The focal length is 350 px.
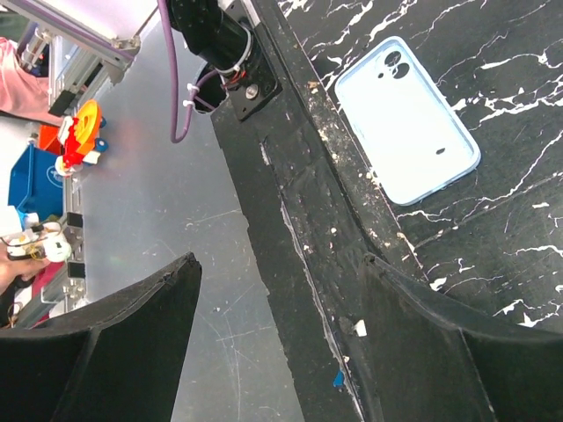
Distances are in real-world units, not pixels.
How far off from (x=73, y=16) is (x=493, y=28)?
690 millimetres

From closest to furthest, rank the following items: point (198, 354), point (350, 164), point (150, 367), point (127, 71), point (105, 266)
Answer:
1. point (150, 367)
2. point (350, 164)
3. point (198, 354)
4. point (105, 266)
5. point (127, 71)

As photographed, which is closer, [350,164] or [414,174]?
[414,174]

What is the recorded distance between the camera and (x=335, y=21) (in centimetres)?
37.6

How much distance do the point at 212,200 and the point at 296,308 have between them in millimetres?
185

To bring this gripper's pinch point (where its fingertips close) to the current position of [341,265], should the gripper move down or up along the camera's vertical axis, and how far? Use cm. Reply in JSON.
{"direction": "down", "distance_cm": 2.7}

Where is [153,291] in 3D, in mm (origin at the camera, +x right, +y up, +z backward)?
(-37, -22, -99)

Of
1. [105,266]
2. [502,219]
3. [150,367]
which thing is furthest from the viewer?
[105,266]

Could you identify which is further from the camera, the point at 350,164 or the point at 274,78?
the point at 274,78

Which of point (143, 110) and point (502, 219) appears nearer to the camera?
point (502, 219)

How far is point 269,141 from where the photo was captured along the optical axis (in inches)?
15.91

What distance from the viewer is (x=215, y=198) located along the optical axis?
17.24 inches

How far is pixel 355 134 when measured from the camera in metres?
0.322

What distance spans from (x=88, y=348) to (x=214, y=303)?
1.143ft

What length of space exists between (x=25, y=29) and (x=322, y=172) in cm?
118.5

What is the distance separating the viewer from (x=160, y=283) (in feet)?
0.343

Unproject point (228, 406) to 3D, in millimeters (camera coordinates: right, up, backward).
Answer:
(-56, -200, -356)

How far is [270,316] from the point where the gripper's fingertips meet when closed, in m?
0.215

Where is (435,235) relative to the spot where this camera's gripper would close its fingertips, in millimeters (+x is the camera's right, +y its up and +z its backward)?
(121, 4, -119)

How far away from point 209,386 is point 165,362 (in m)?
0.311

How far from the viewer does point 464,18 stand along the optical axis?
288 millimetres

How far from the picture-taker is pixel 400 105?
0.998 feet

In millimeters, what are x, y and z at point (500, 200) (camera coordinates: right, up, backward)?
(157, 10, -245)

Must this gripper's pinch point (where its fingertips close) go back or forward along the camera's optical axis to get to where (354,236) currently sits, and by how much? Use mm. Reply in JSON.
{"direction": "forward", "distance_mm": 163}

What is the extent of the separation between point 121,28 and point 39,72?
59.4cm

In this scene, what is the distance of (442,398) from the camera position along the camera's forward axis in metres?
0.071

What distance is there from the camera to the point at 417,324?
0.084 metres
